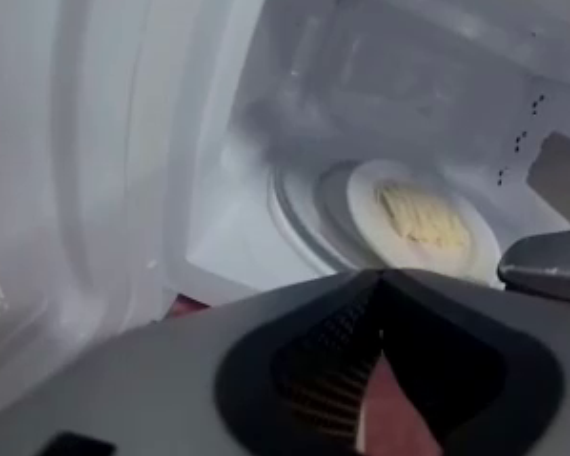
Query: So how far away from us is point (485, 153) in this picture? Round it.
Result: 31 cm
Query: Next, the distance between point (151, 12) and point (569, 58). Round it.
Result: 31 cm
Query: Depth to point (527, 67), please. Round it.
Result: 21 cm
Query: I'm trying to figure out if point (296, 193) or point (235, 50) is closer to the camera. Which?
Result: point (235, 50)
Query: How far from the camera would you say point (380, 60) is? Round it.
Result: 28 cm
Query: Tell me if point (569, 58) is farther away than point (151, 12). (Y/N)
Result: Y
